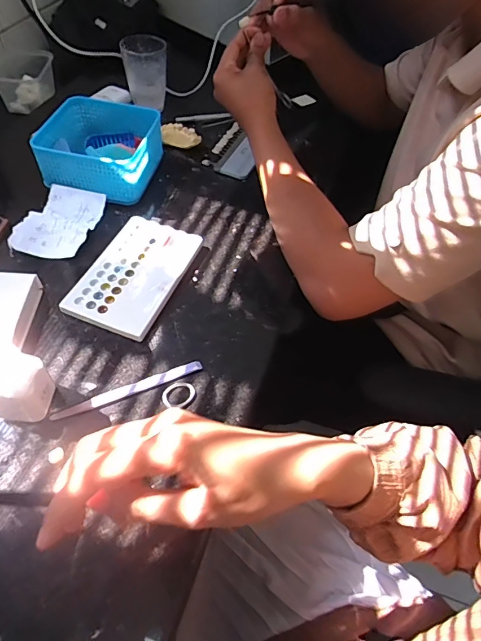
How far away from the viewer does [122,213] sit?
0.55 metres

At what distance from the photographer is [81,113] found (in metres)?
0.61

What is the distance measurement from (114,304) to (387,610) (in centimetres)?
44.4

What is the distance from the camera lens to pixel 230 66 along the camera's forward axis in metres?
0.53

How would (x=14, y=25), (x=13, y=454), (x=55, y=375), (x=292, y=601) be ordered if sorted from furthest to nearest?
(x=14, y=25)
(x=292, y=601)
(x=55, y=375)
(x=13, y=454)

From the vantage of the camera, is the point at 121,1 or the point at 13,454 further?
the point at 121,1

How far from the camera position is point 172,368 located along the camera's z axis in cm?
41.4

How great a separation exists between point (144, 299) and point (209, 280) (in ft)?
0.26

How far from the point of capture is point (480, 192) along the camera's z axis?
0.38 m

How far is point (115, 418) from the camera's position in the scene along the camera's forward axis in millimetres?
384

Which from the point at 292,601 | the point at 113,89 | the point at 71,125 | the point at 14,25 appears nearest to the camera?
the point at 292,601

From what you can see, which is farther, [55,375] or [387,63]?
[387,63]

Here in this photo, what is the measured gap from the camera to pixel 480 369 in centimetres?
69.0

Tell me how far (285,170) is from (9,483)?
0.41 meters

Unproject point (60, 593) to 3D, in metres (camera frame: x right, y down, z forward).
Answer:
(-0.129, 0.195, 0.304)

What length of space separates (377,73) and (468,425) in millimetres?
611

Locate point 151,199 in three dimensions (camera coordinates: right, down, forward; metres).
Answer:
(-0.122, -0.164, 0.579)

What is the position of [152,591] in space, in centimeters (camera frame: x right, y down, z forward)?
(-6.4, 19.8, 31.2)

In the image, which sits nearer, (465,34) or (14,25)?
(465,34)

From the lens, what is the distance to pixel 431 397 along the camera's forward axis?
57.6 cm

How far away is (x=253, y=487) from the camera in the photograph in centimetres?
23.8

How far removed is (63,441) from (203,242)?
0.916 feet

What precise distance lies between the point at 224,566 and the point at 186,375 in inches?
10.71
